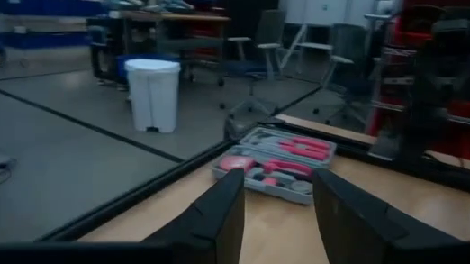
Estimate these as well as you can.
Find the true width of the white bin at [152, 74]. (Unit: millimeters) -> 397 mm.
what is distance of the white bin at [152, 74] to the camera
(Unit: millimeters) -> 2444 mm.
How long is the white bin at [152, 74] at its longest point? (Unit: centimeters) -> 61.4 cm.
